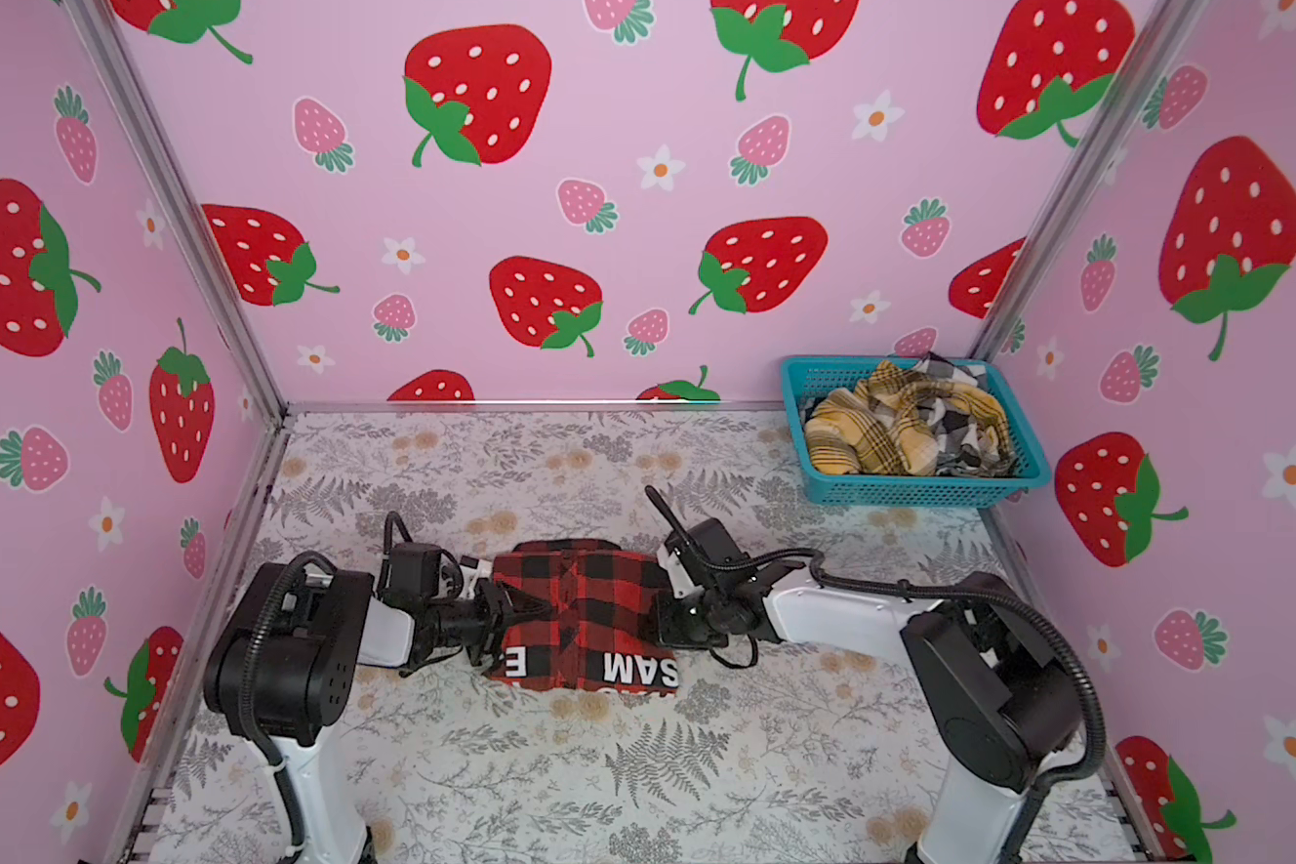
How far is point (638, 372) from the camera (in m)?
1.21
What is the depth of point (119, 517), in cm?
85.7
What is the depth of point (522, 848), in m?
0.80
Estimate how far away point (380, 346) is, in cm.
117.0
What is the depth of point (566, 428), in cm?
120.7
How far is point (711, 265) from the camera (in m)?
1.07
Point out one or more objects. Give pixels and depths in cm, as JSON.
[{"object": "yellow plaid shirt", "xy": [879, 427], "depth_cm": 105.9}, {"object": "teal plastic basket", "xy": [870, 432], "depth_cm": 105.8}]
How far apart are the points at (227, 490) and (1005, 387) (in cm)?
125.8
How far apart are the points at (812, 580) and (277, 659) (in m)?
0.47
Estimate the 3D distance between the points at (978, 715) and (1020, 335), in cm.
83.0
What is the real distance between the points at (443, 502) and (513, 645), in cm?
30.8
